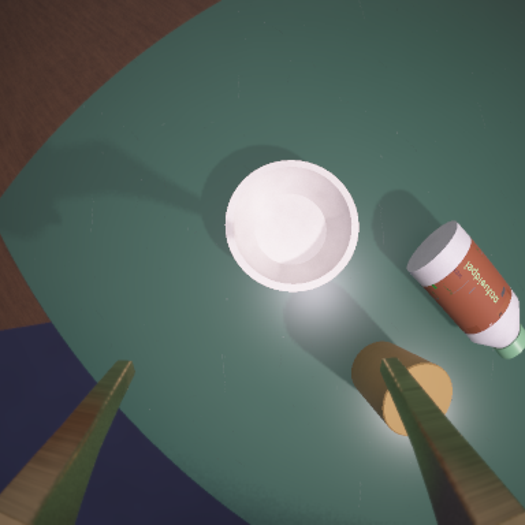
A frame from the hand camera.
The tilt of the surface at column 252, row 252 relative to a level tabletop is 55°.
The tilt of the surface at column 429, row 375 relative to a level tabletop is 0°.
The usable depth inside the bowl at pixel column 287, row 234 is 0.021 m.
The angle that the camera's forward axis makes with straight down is 4°.
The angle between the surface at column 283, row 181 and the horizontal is 56°.
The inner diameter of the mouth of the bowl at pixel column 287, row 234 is 0.078 m.
